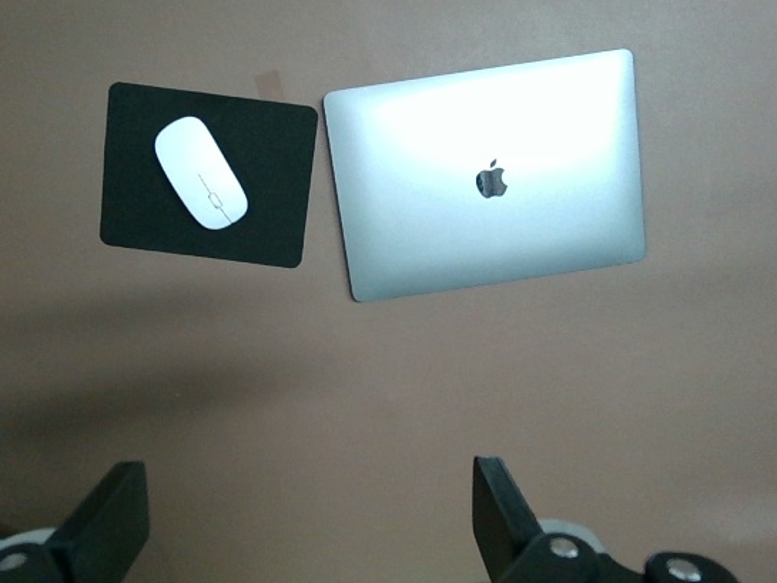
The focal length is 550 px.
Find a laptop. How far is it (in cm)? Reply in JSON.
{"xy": [484, 177], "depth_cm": 54.7}
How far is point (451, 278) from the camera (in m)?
0.56
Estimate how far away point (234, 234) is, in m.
0.56
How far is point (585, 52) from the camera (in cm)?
53.4
